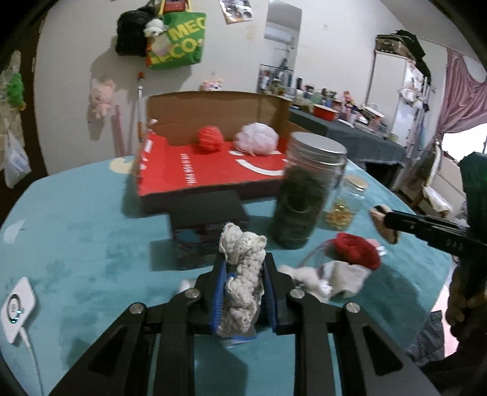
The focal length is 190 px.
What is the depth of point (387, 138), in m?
1.160
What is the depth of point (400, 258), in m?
0.212
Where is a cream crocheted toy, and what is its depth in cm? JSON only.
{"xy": [243, 274], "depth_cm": 10.3}
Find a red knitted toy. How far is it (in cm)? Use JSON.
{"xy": [356, 251], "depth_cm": 18.9}
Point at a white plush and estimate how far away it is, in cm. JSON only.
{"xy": [307, 277], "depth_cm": 17.3}
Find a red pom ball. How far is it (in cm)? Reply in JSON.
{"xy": [210, 143], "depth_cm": 36.9}
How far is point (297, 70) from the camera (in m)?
1.114
